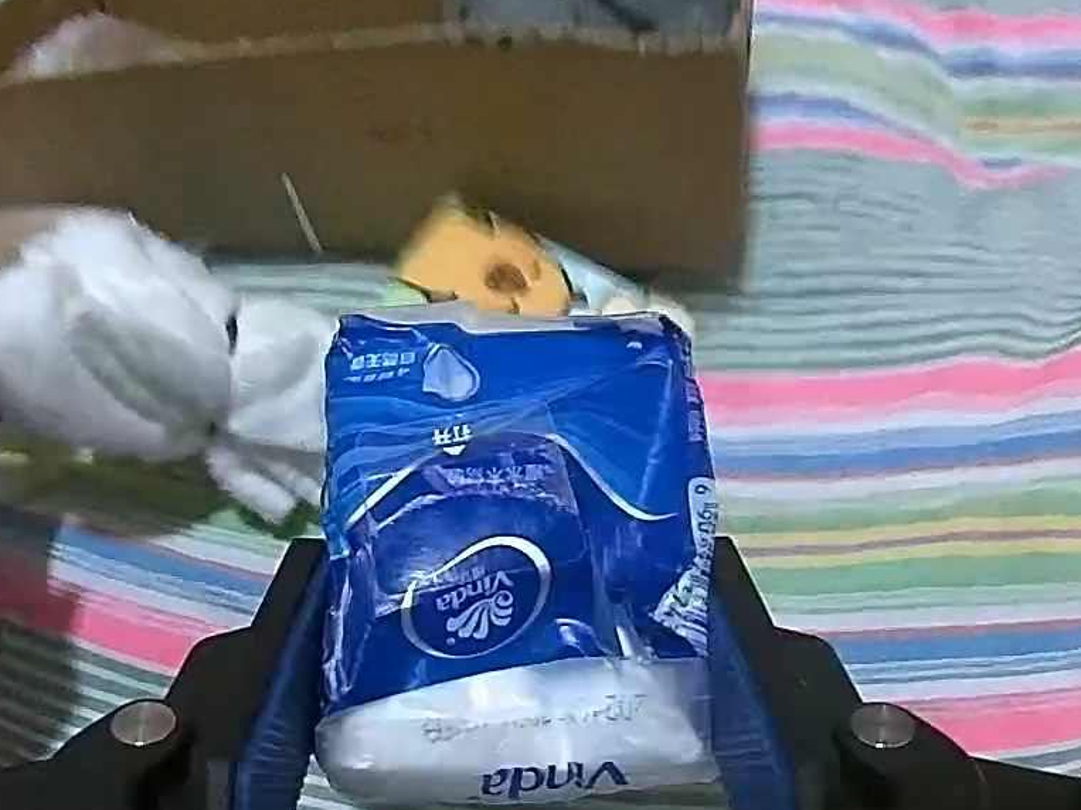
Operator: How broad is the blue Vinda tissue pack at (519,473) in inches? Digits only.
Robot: 1.9
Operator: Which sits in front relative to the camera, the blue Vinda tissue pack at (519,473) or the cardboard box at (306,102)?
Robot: blue Vinda tissue pack
